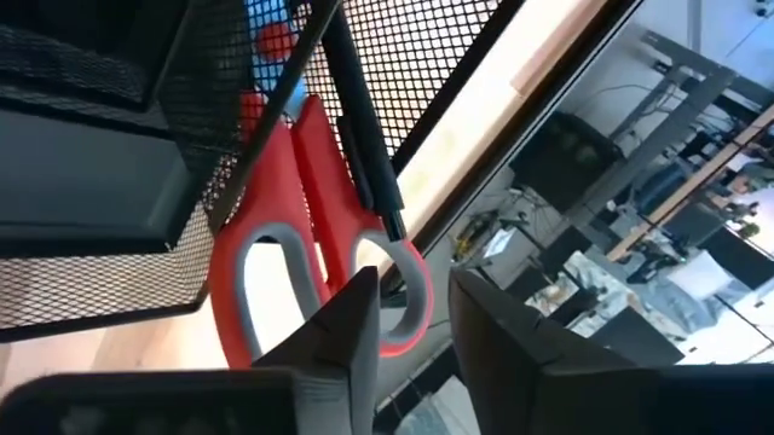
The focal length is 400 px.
**Question:** Which side edge of the image is the organizer @ (x=46, y=302) close to, right or left?
**Answer:** left

**Question:** For someone being photographed and looking back at this camera, is the organizer @ (x=46, y=302) on their left or right?
**Answer:** right

